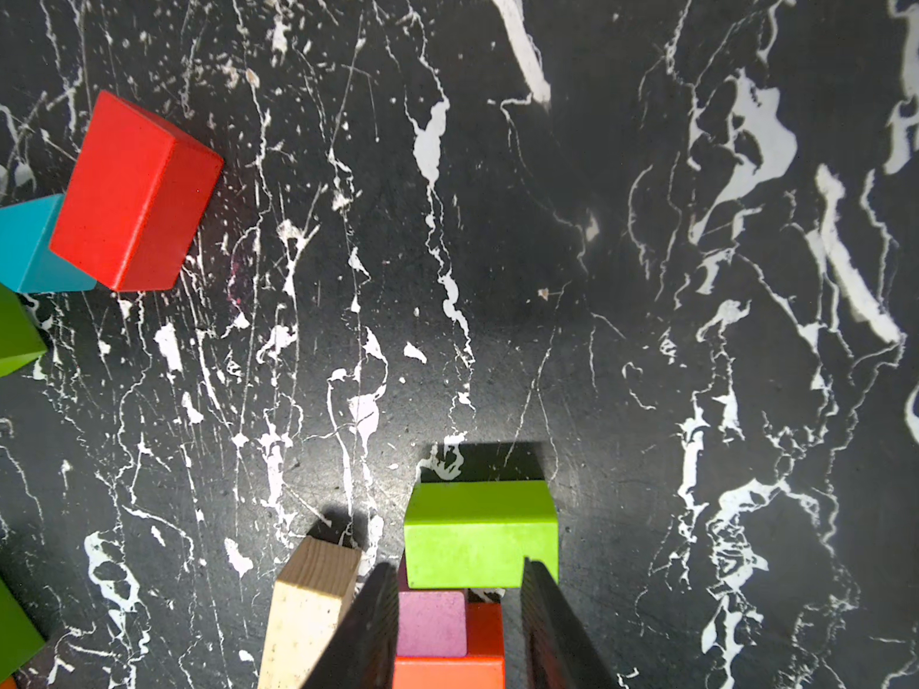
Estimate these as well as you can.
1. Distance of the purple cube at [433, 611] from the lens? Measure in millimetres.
Around 162 mm.
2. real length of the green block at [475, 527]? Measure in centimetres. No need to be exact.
Around 6 cm.
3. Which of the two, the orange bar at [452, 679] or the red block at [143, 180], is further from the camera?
The orange bar.
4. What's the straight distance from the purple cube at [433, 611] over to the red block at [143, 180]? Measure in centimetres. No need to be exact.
Around 19 cm.
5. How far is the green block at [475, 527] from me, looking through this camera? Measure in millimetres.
Around 153 mm.
